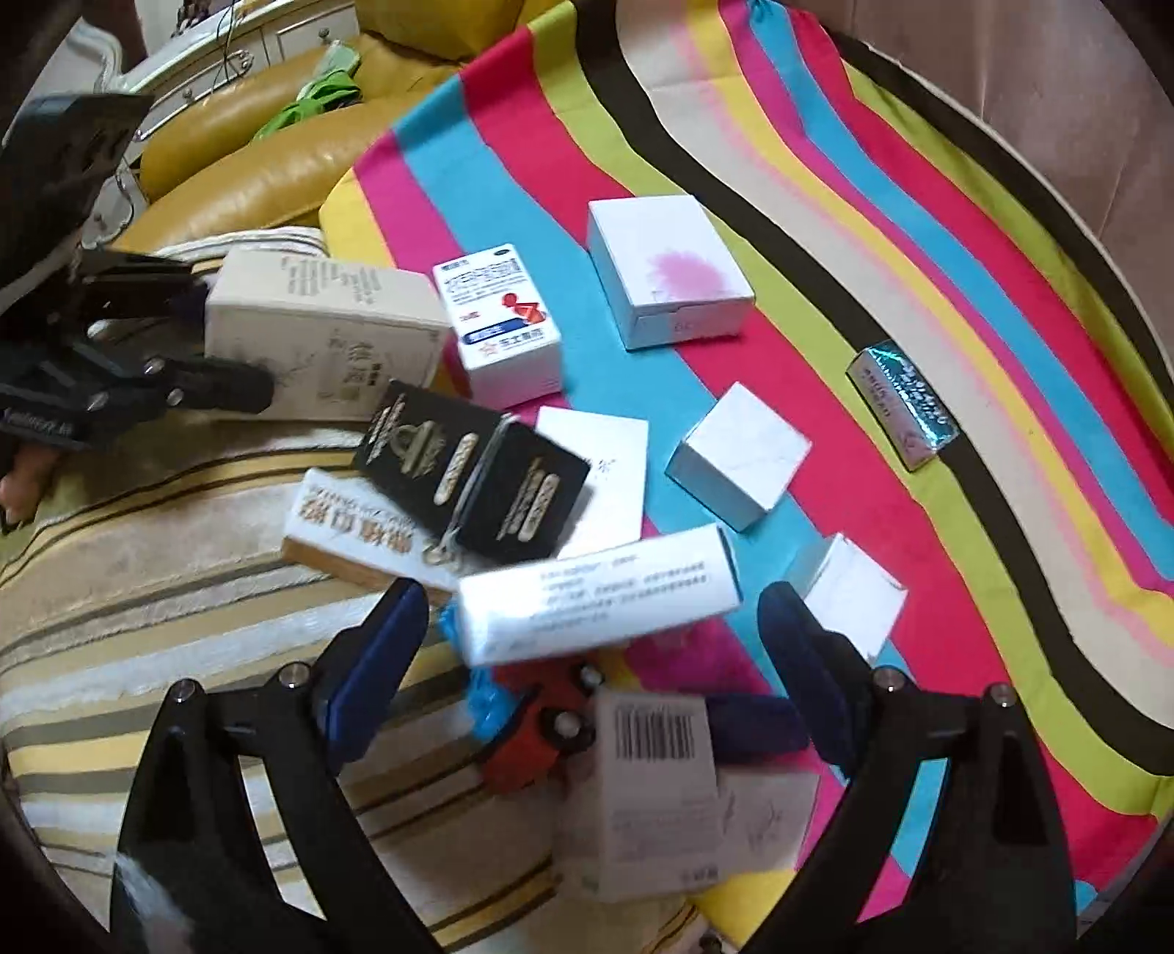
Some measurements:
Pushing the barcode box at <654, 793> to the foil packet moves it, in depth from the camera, farther
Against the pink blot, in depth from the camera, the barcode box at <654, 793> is closer.
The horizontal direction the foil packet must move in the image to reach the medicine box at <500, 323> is left.
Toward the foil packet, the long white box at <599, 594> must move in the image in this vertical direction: up.
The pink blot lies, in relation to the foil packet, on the left side of it in the image.
